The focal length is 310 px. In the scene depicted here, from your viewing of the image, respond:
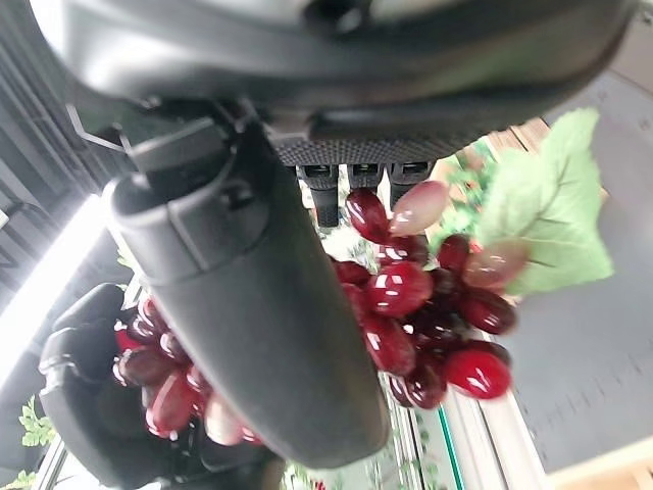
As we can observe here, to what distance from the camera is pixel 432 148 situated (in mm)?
72

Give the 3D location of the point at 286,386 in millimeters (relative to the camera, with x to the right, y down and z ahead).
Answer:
(-8, 26, 61)

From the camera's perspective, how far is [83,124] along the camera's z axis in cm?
5.0

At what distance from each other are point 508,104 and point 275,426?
0.075m

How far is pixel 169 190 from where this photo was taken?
0.164 ft

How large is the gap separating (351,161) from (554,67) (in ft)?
0.176

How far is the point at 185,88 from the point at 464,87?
0.132 feet

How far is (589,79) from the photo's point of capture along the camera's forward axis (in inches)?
1.89

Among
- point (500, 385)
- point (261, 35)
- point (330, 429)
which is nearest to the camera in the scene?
point (261, 35)

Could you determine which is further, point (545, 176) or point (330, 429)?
point (545, 176)

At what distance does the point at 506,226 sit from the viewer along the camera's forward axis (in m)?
0.148

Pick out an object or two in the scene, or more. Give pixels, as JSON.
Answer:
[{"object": "green leaf", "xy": [552, 204]}]

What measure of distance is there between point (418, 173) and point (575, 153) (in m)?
0.075

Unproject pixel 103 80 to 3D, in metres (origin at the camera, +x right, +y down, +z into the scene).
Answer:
(-0.032, -0.025, 0.044)

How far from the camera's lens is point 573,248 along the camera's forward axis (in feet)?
0.452

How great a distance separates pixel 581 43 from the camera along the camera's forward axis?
4.2 cm

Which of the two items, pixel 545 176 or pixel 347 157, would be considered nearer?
pixel 347 157

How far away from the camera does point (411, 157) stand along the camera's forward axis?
0.269ft
